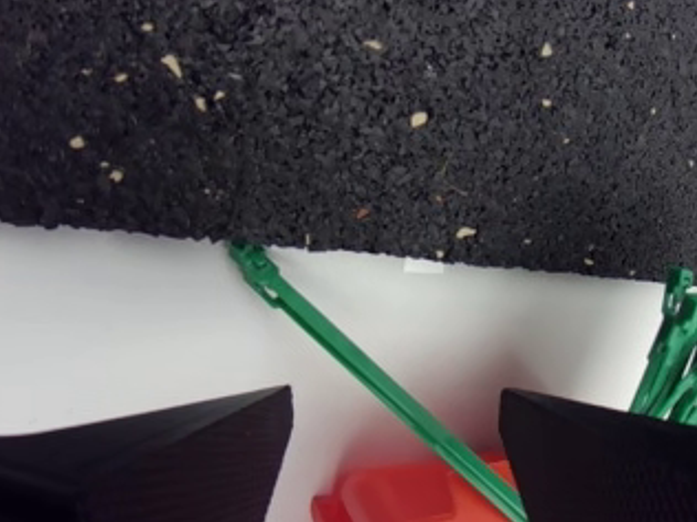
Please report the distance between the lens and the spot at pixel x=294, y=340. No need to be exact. 16cm.
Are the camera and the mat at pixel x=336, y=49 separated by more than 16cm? Nope.
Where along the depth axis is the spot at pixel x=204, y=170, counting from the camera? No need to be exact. 12cm.
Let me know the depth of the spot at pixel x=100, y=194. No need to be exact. 11cm.
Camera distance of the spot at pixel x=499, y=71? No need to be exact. 13cm.
